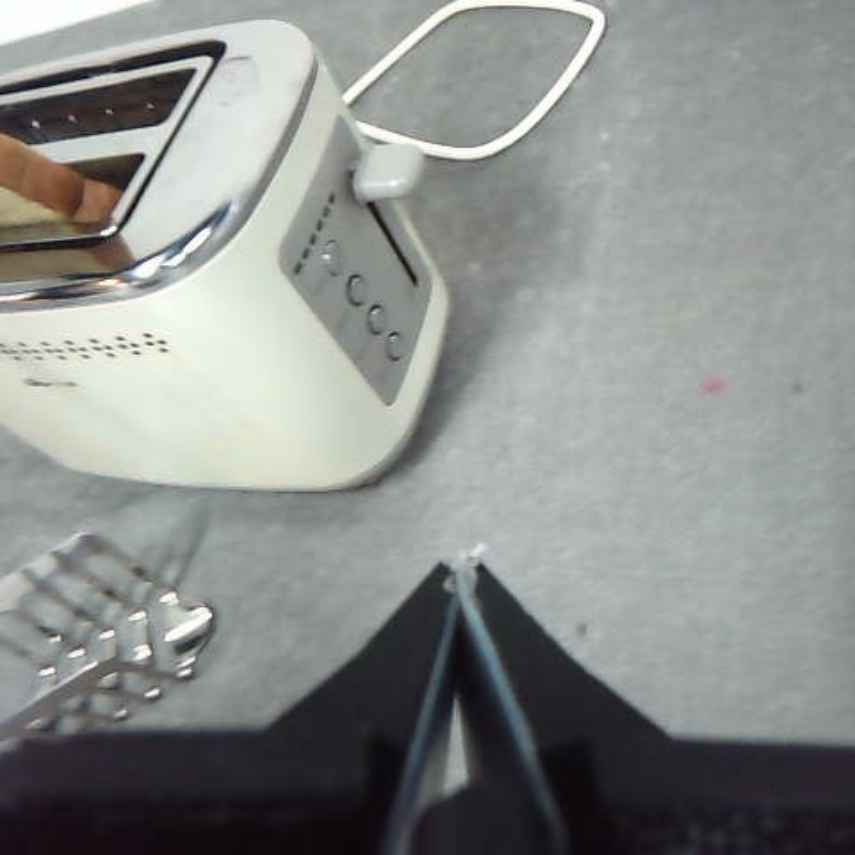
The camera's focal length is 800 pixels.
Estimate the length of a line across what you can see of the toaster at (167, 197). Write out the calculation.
True size: about 21.6 cm
Edges: (167, 36), (167, 483)
Size in the image = 483 - 36 = 447 px
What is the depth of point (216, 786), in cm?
5.4
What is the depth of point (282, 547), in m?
0.42
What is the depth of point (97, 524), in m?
0.48
